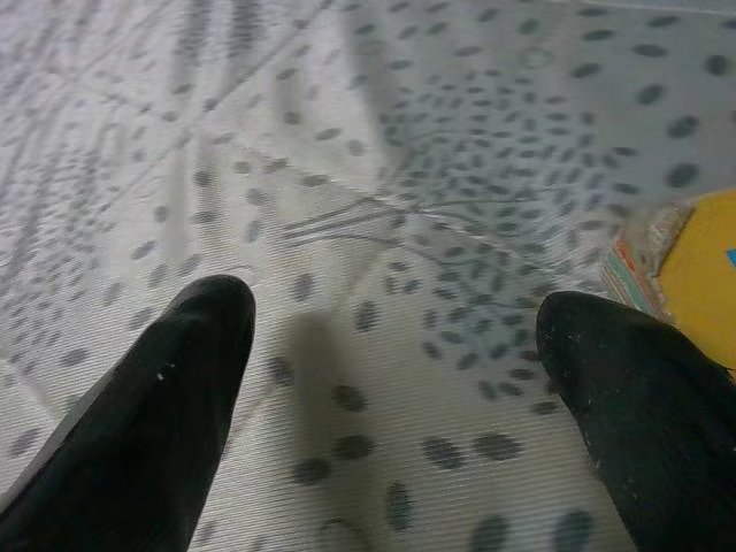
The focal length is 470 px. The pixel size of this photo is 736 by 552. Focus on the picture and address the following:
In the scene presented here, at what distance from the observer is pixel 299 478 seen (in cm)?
9.7

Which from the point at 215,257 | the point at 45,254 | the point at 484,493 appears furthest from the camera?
the point at 45,254

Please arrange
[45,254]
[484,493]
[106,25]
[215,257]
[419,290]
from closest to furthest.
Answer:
[484,493]
[419,290]
[215,257]
[45,254]
[106,25]

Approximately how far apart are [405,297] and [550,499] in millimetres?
50

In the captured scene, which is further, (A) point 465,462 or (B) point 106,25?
(B) point 106,25

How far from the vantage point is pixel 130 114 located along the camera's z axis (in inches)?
7.46

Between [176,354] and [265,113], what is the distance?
0.386 feet

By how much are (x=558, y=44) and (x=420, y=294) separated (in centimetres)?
9.2

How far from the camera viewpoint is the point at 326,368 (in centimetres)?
10.8

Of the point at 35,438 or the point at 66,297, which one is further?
the point at 66,297

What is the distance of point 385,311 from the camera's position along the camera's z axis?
11.1cm

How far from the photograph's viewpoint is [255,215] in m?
0.138

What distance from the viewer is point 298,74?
16.9 cm

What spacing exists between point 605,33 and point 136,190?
15.7 centimetres

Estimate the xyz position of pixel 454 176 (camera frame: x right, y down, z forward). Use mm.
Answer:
(22, -27, 127)

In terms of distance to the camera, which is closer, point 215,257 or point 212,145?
point 215,257

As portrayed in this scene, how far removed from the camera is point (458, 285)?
0.110 m

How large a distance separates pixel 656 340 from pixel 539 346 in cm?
3.3

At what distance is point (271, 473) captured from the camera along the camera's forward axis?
0.323ft

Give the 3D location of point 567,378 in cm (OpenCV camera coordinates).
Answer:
(3.8, 2.0, 9.2)

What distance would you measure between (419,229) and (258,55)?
11.2 cm

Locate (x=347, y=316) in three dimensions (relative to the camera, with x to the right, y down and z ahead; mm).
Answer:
(-6, 10, 112)

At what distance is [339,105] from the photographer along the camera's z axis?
6.06 inches
